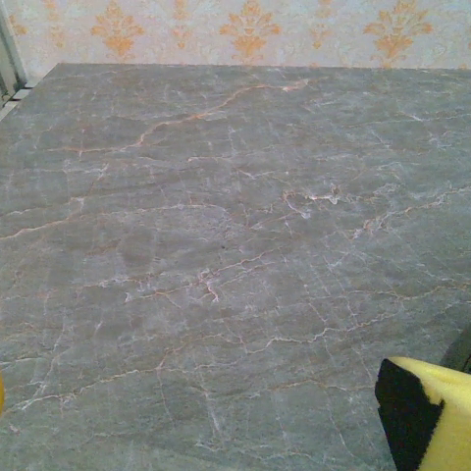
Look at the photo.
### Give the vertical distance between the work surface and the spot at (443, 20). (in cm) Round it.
4

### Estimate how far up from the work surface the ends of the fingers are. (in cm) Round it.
8

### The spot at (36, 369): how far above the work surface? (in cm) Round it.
0

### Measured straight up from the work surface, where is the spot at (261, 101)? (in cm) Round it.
0

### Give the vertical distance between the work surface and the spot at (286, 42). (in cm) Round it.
2

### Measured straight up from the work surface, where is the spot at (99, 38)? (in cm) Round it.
3

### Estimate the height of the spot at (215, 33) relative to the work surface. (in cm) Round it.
3

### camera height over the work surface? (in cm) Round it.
17

